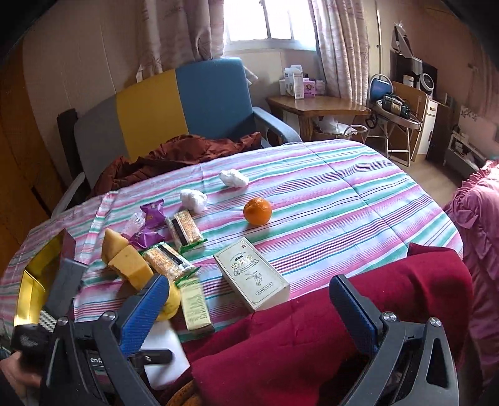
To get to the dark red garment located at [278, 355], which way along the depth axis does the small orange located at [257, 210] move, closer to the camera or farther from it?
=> closer
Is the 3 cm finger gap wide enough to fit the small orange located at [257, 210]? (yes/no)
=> no
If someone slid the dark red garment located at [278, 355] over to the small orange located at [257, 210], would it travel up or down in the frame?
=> up
